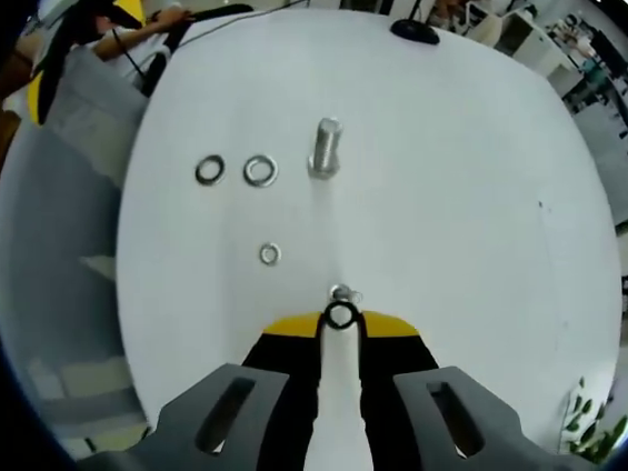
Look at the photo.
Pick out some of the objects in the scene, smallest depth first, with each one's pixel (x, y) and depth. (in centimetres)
- small metal nut: [339, 291]; 19.7 cm
- silver metal washer: [269, 253]; 20.0 cm
- large silver bolt: [324, 160]; 20.8 cm
- silver metal washer: [258, 159]; 22.8 cm
- black round stand: [414, 30]; 34.7 cm

